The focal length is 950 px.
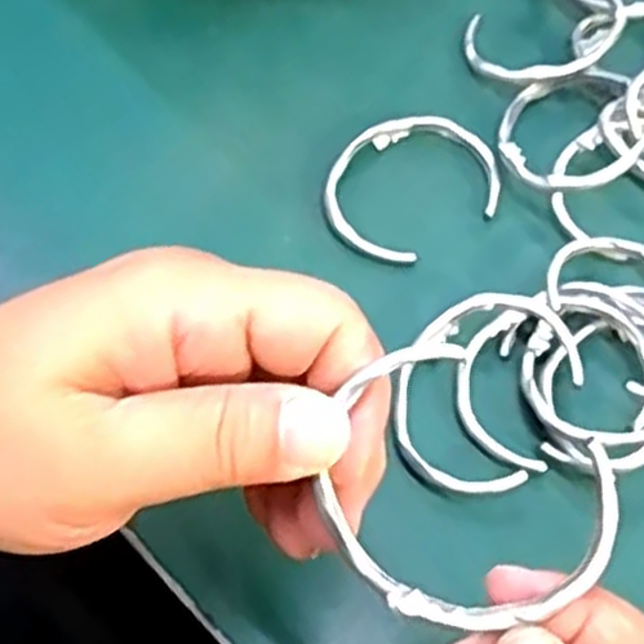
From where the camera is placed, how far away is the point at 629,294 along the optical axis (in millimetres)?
328

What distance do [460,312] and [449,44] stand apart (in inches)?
5.11

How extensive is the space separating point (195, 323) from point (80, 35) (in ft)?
0.733

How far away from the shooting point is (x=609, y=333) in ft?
1.090

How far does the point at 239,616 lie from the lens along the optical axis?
0.947ft

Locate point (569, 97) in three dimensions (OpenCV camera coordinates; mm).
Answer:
(101, -91, 377)

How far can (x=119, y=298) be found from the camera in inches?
7.88

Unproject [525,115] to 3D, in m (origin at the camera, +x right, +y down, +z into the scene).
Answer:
(0.082, -0.083, 0.375)

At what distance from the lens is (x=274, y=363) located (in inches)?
8.30

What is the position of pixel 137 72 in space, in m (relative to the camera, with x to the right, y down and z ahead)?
(-0.073, -0.099, 0.378)

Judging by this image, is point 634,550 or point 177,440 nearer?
point 177,440

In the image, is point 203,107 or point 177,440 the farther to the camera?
point 203,107

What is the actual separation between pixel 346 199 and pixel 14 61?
14.2cm

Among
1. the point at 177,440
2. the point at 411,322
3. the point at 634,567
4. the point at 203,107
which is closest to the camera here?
the point at 177,440

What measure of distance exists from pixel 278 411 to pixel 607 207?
0.664 ft

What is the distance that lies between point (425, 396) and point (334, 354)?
0.366 feet

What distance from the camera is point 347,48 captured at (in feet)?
1.253

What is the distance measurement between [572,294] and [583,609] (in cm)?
13.7

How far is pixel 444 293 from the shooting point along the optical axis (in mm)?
332

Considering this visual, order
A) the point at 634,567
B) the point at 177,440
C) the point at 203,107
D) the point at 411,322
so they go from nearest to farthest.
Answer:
the point at 177,440 → the point at 634,567 → the point at 411,322 → the point at 203,107

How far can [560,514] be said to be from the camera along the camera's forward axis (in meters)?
0.300

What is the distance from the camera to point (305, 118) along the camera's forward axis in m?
0.366

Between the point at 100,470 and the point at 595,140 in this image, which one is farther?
the point at 595,140
